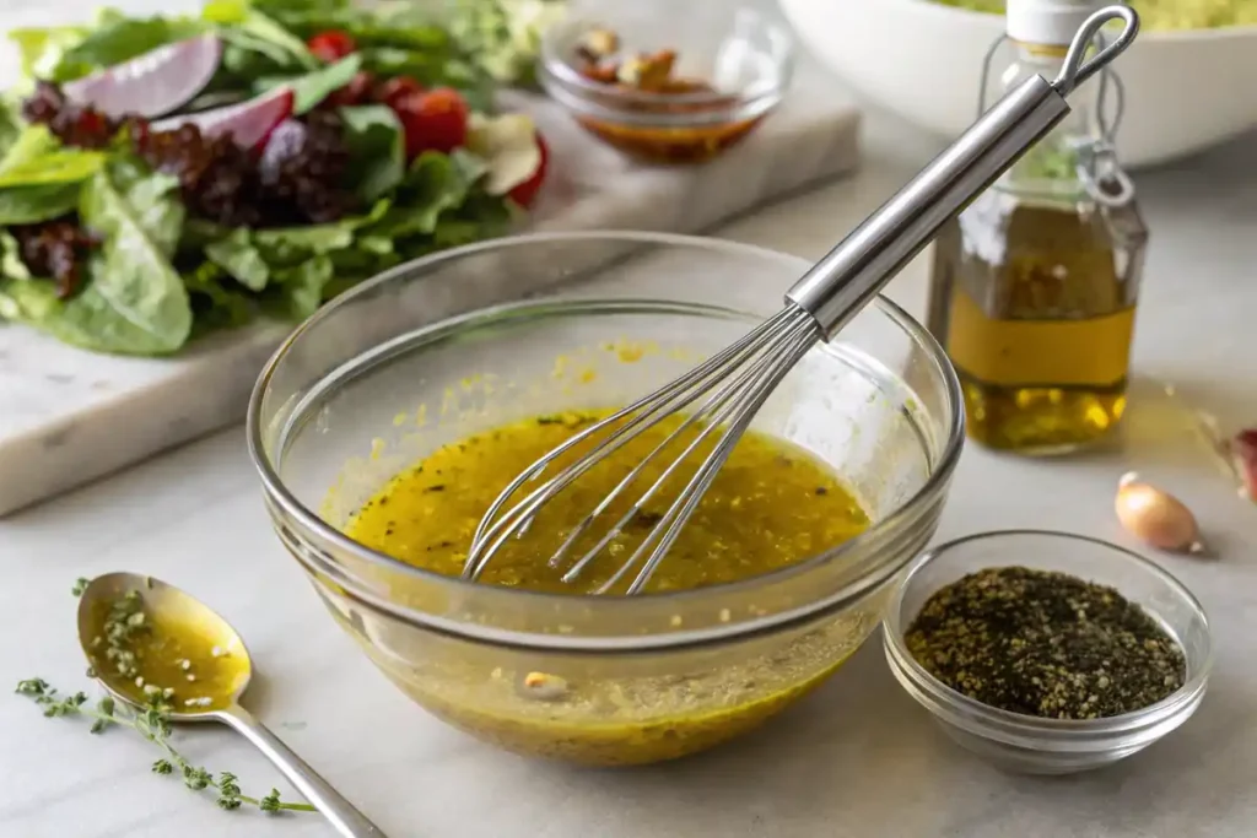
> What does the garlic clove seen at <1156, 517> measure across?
Approx. 17 mm.
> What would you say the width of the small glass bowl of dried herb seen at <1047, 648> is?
Approx. 88 mm.
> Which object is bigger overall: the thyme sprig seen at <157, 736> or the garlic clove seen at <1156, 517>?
The thyme sprig.
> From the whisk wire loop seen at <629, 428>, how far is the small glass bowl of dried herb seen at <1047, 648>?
Approx. 129 mm.
